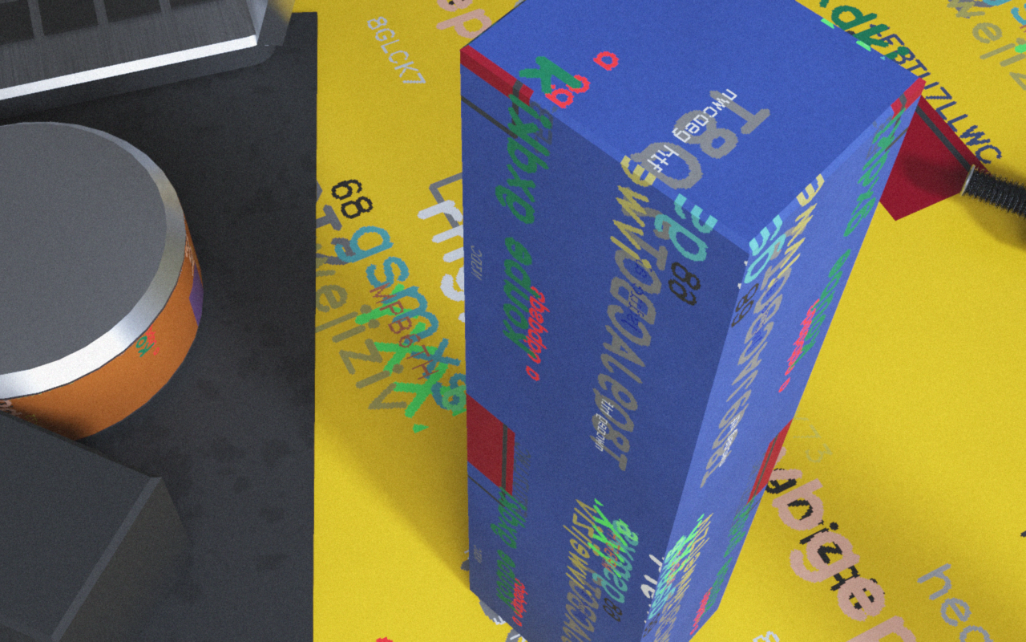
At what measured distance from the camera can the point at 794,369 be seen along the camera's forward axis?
0.748 feet

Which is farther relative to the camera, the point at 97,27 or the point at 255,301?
the point at 97,27

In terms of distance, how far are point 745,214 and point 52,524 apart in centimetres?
19.1

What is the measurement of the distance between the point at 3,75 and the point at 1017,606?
0.31 metres

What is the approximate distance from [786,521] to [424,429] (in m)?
0.10

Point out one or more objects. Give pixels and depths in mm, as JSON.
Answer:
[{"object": "box", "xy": [650, 289], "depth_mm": 185}]

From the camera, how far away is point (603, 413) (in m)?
0.22

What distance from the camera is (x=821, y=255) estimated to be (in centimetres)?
19.3

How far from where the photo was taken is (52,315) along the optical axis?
0.34 metres

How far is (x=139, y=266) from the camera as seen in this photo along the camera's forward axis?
343mm

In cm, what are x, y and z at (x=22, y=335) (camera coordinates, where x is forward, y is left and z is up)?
(33.2, 11.7, -0.4)

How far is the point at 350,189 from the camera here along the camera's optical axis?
1.324 ft

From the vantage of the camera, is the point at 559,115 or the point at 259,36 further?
the point at 259,36

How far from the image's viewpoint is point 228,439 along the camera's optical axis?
0.36 m

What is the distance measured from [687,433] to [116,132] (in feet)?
0.86

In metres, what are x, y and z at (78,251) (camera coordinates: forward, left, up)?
(0.345, 0.108, 0.017)

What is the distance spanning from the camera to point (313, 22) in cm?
43.6
